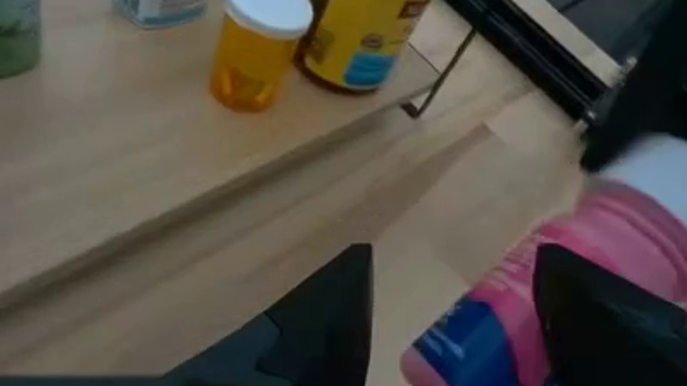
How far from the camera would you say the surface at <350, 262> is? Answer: 95 mm
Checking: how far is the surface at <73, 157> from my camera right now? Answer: 279 mm
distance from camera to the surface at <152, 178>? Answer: 287 mm
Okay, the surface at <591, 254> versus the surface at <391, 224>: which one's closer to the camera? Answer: The surface at <591, 254>
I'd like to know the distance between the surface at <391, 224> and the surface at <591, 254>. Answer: 275 mm
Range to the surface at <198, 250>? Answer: 324 mm
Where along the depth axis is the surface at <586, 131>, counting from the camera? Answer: 542 mm
